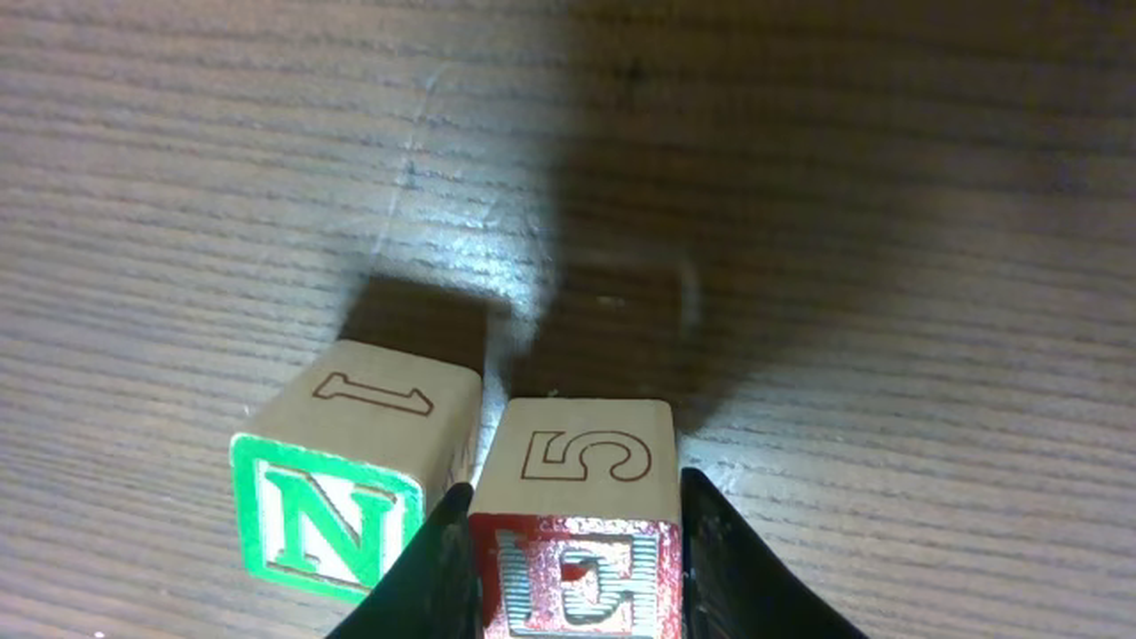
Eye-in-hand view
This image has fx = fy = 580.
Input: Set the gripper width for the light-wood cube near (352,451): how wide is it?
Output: about 3.2 cm
